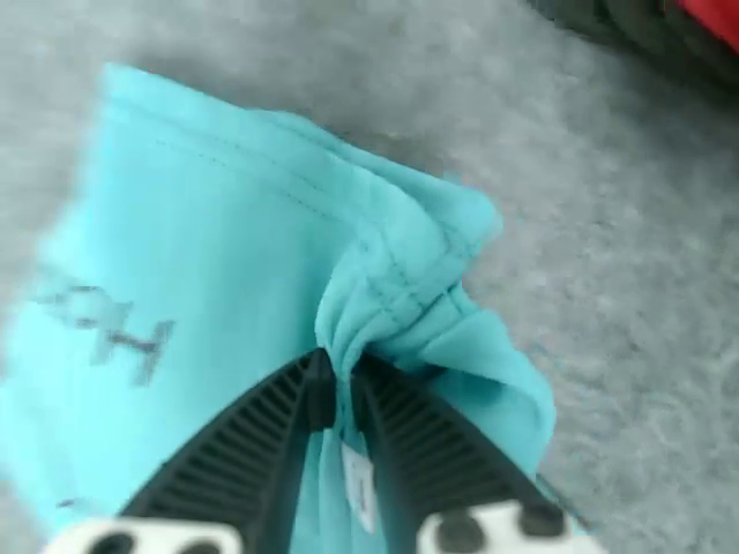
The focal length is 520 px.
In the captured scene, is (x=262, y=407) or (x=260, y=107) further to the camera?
(x=260, y=107)

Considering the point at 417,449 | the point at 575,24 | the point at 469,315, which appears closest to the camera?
the point at 417,449

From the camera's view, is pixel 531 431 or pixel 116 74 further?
pixel 116 74

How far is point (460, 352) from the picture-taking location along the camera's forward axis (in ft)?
0.431

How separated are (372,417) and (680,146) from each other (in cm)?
14.0

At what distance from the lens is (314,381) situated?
0.116 metres

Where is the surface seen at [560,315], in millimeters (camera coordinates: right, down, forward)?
(65, 12, 176)

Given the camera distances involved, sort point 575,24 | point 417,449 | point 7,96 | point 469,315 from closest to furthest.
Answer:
1. point 417,449
2. point 469,315
3. point 575,24
4. point 7,96

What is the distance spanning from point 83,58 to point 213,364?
120 millimetres

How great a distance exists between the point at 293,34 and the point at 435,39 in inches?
1.90

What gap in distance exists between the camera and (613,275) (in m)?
0.174

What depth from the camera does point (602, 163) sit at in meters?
0.173

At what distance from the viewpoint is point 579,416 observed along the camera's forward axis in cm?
17.6

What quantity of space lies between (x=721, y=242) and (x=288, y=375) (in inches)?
5.82

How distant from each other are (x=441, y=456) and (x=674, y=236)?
12.7 centimetres

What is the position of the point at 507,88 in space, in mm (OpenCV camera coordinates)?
(46, -63, 174)

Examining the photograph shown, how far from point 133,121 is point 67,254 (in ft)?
0.159

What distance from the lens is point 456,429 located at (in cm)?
9.9

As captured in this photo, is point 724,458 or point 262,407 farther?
point 724,458

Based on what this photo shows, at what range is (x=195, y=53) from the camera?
182 mm

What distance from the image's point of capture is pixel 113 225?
167mm

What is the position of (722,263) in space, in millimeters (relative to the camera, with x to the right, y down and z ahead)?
(116, -5, 172)

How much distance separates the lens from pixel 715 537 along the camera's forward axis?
17.3 cm
